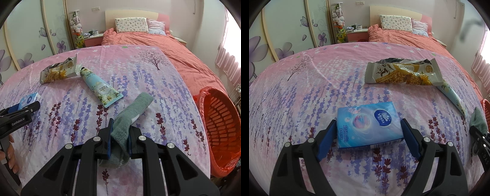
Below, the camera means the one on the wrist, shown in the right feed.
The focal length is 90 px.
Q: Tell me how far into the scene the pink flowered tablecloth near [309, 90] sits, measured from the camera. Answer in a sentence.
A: The distance between the lens and the pink flowered tablecloth near [309, 90] is 16.3 centimeters.
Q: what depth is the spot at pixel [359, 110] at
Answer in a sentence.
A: The depth of the spot at pixel [359, 110] is 11.2 centimeters.
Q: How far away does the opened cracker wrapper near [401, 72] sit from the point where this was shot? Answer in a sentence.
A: The opened cracker wrapper near [401, 72] appears at a camera distance of 14.8 centimeters.
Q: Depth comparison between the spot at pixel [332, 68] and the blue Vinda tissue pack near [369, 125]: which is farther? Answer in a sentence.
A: Between the spot at pixel [332, 68] and the blue Vinda tissue pack near [369, 125], the one lying at greater depth is the spot at pixel [332, 68].
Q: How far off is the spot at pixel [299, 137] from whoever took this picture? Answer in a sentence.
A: The camera depth at the spot at pixel [299, 137] is 10.6 centimeters.
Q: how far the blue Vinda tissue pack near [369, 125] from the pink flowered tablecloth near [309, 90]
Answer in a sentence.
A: A straight line from the blue Vinda tissue pack near [369, 125] to the pink flowered tablecloth near [309, 90] would be 14.8 centimeters long.
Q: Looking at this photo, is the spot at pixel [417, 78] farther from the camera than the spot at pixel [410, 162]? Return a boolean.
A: true
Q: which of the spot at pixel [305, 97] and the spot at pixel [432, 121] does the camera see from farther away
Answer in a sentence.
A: Comparing the spot at pixel [432, 121] and the spot at pixel [305, 97], the more distant object is the spot at pixel [305, 97].
